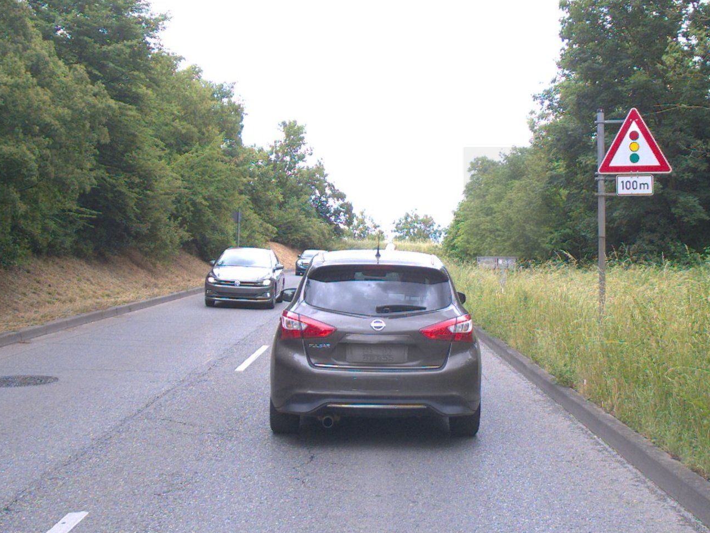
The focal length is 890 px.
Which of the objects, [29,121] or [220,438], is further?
[29,121]

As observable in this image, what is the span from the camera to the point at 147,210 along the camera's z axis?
30.8 metres

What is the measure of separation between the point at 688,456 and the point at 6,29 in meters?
15.3

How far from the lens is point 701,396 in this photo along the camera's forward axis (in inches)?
249

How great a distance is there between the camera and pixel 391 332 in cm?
690

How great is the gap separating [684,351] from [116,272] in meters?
22.5

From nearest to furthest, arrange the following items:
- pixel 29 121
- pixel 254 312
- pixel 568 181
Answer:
1. pixel 29 121
2. pixel 254 312
3. pixel 568 181

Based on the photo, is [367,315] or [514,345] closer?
[367,315]

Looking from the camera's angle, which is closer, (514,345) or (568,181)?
(514,345)

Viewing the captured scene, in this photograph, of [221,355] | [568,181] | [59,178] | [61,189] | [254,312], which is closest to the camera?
[221,355]

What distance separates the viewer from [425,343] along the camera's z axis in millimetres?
7009

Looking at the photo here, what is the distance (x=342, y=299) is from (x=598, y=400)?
288cm

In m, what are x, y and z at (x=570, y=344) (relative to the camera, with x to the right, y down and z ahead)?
(2.40, 0.83, 9.85)

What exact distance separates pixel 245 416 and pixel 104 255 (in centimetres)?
2106

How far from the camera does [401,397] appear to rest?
6.80 m

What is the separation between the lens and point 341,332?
7029 mm

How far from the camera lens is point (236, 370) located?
37.4 feet

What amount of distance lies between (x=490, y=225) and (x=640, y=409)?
1491 centimetres

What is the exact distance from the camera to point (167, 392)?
9.64 m

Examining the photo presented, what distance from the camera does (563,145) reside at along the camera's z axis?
31.9 metres

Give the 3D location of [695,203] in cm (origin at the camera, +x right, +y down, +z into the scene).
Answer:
(1098, -193, 2818)

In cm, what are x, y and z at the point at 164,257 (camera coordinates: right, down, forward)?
(-646, -29, 3071)

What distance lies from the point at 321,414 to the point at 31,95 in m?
10.6
